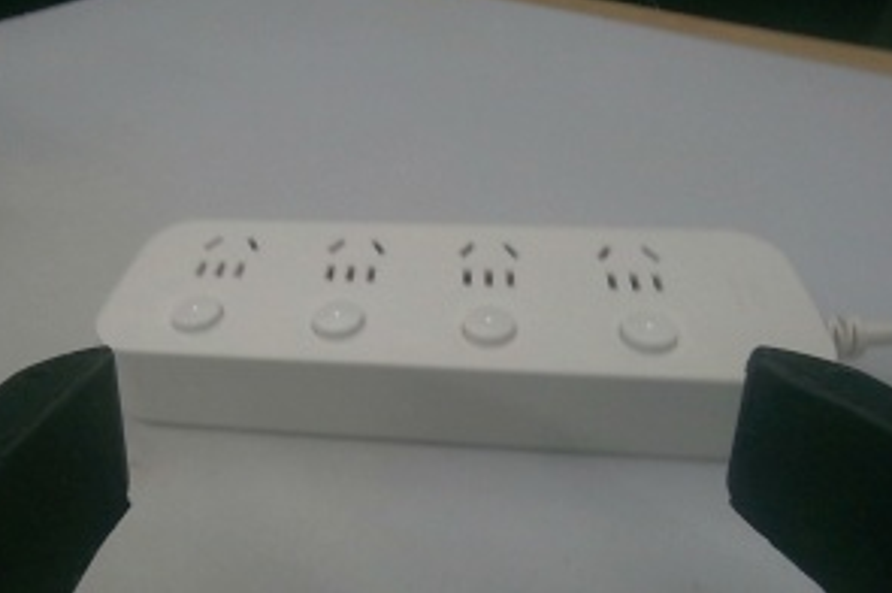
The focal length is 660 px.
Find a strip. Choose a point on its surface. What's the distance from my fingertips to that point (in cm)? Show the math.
Where the fingertips would meet: pixel (407, 367), depth ≈ 11.2 cm
Strip: pixel (458, 337), depth ≈ 18.0 cm
Ahead = object depth - fingertip depth = 18.0 - 11.2 = 6.8 cm
Right of the fingertips ≈ 1.9 cm
Down from the fingertips ≈ -0.4 cm
Total distance = sqrt(ahead^2 + right^2 + down^2) = sqrt(6.8^2 + 1.9^2 + (-0.4)^2) = 7.1 cm
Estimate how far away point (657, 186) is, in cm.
28.8
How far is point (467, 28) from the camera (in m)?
0.466
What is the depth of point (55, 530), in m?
0.073
